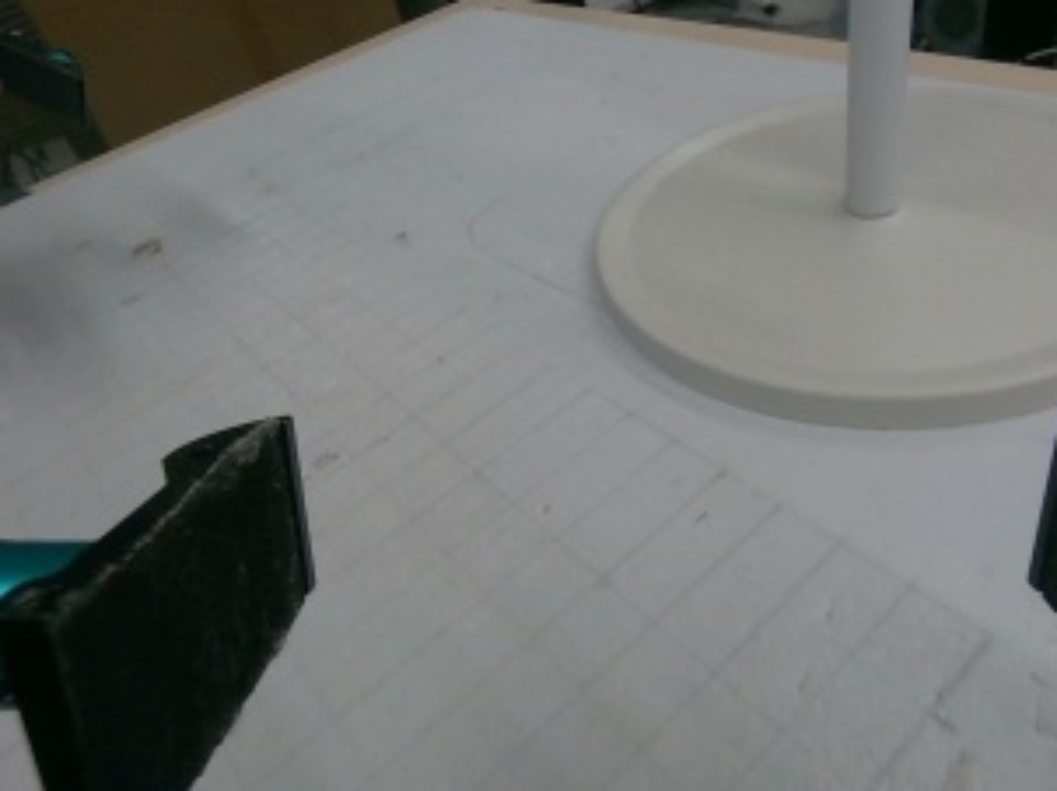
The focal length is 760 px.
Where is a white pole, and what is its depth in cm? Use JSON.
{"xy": [880, 36], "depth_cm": 23.5}
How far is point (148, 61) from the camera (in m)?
1.624
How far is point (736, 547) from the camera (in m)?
0.198
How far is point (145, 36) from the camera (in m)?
1.601
